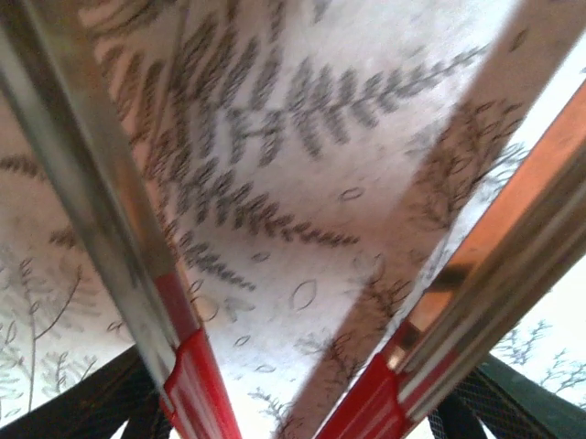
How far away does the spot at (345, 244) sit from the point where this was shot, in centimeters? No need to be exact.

8 centimeters

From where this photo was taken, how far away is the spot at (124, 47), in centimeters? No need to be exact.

6 centimeters

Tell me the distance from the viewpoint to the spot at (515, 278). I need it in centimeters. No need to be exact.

7 centimeters

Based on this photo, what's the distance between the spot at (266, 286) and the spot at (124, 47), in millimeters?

58 millimeters

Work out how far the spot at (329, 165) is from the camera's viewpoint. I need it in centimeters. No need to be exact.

7 centimeters

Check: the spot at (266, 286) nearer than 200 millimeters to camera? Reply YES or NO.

YES

